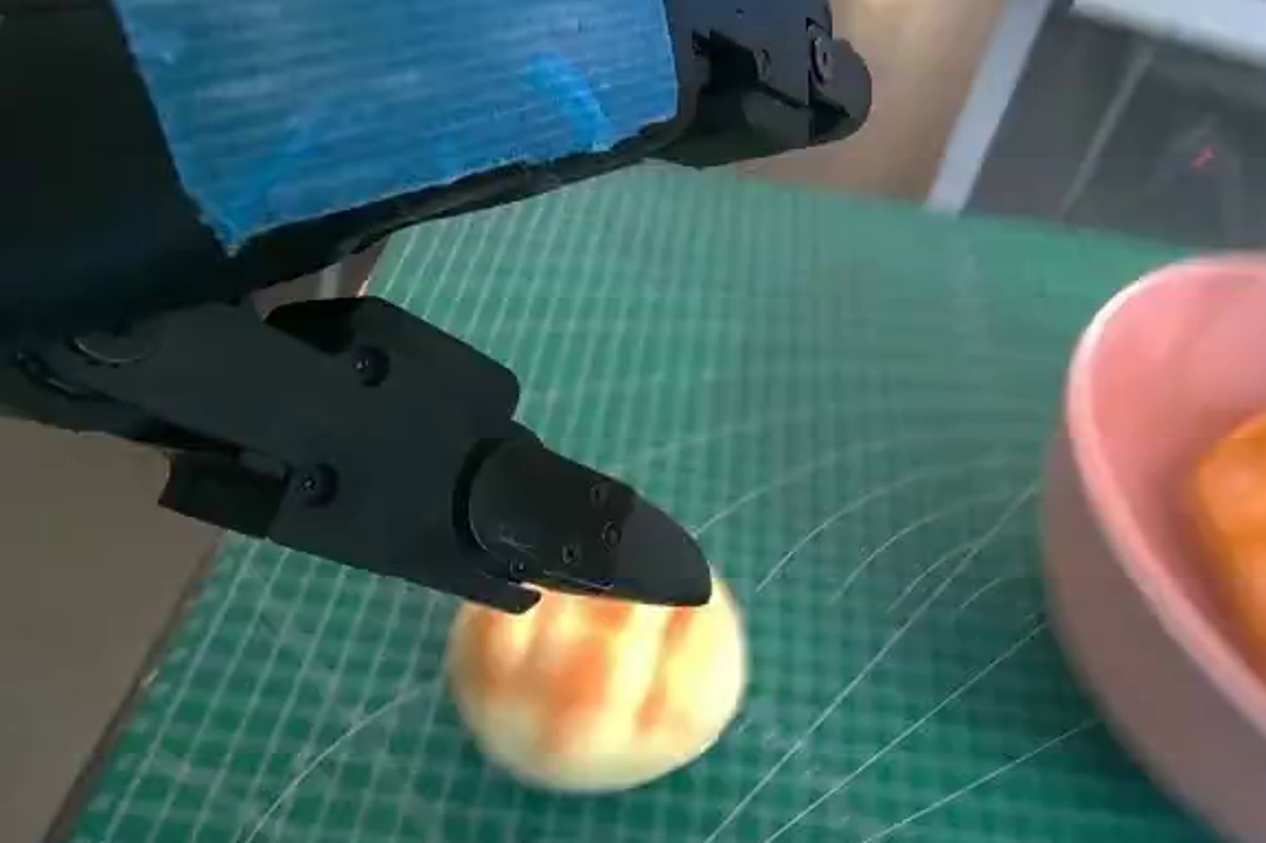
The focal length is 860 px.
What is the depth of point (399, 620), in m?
0.26
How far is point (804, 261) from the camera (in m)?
0.40
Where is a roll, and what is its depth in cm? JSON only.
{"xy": [596, 684], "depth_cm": 20.3}
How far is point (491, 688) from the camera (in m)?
0.20
